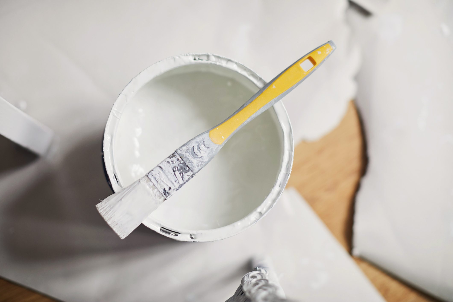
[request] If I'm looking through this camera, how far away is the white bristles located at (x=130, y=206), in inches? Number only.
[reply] 8.9
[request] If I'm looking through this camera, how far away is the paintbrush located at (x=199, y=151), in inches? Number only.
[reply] 9.7
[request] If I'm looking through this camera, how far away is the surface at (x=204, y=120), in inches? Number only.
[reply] 12.6
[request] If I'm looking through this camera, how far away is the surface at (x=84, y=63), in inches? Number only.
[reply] 13.7
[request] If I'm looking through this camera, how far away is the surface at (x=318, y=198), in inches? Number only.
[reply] 14.4
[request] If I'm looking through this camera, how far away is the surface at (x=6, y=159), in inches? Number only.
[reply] 13.2
